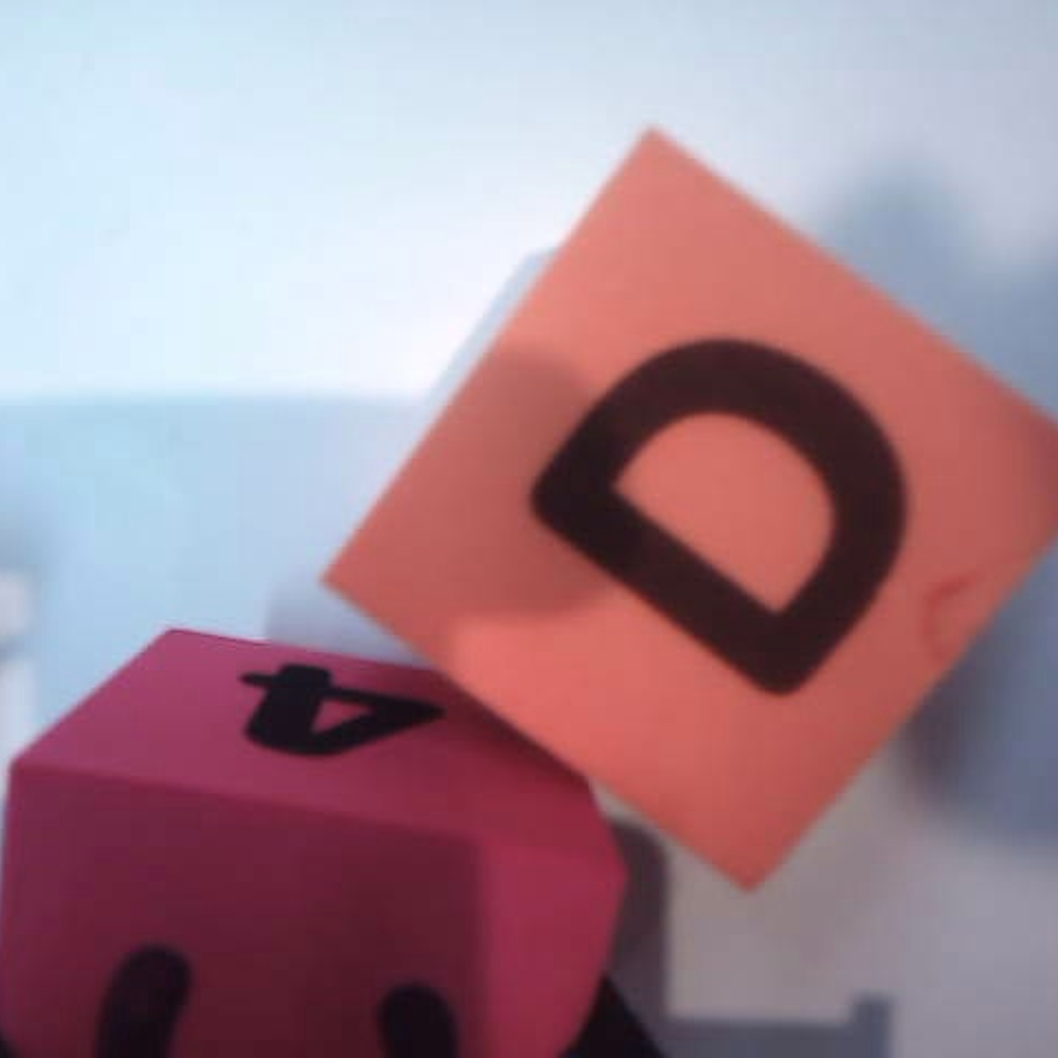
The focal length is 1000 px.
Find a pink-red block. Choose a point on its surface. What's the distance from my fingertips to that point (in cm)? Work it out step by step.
Where the fingertips would meet: at (297, 932), depth: about 9.5 cm
Pink-red block: at (281, 849), depth: about 7.9 cm
Forward = object depth - fingertip depth = 7.9 - 9.5 = -1.6 cm
Right of the fingertips: about 0.0 cm
Down from the fingertips: about -1.3 cm
Distance = sqrt(forward^2 + right^2 + down^2) = sqrt((-1.6)^2 + 0.0^2 + (-1.3)^2) = 2.1 cm
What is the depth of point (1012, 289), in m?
0.13
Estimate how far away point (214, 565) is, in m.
0.14
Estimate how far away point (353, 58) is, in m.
0.14
